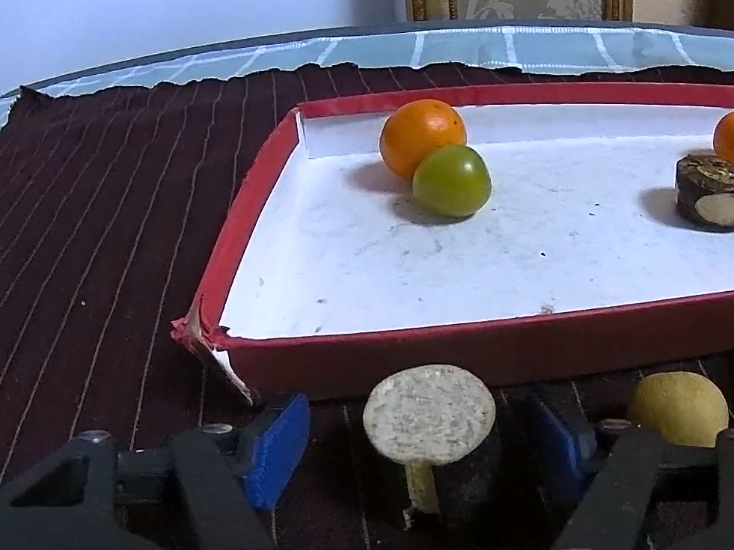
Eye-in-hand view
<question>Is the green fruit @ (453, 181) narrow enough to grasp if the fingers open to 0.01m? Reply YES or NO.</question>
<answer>NO</answer>
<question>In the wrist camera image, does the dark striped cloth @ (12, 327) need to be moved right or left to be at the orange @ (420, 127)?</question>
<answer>right</answer>
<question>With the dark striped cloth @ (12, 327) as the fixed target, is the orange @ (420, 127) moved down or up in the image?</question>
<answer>down</answer>
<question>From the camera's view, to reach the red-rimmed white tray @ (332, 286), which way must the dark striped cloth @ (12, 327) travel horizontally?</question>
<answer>right</answer>
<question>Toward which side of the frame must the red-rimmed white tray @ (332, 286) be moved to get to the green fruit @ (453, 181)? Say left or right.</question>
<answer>right</answer>
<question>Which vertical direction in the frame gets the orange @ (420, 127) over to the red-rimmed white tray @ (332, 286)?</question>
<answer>down</answer>
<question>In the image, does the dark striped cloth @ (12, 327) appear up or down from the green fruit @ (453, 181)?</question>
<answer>down</answer>
